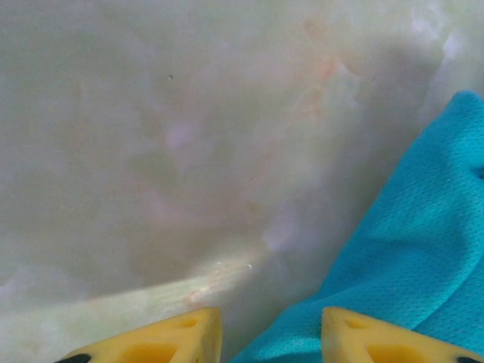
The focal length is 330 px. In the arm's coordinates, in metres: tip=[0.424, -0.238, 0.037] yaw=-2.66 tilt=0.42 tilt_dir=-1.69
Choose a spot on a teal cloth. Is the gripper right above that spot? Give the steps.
Teal cloth: at (436, 263)
Spot straight below the gripper: (257, 277)
Offset right in the image ≈ 0.045 m
Offset up in the image ≈ 0.013 m
Image right, in the arm's axes = (cos(yaw), sin(yaw)) = (cos(-2.66), sin(-2.66)) = (-0.886, -0.463)
Image up, in the arm's axes = (-sin(yaw), cos(yaw)) = (0.463, -0.886)
Move = offset right × image right + offset up × image up = 0.045 × (-0.886, -0.463) + 0.013 × (0.463, -0.886) = (-0.034, -0.032) m
New position = tip + move = (0.424, -0.238) + (-0.034, -0.032) = (0.390, -0.270) m
Length of the move = √((-0.034)² + (-0.032)²) = 0.047 m
Lined up (within 0.02 m)? 0.047 ≥ 0.02, so no
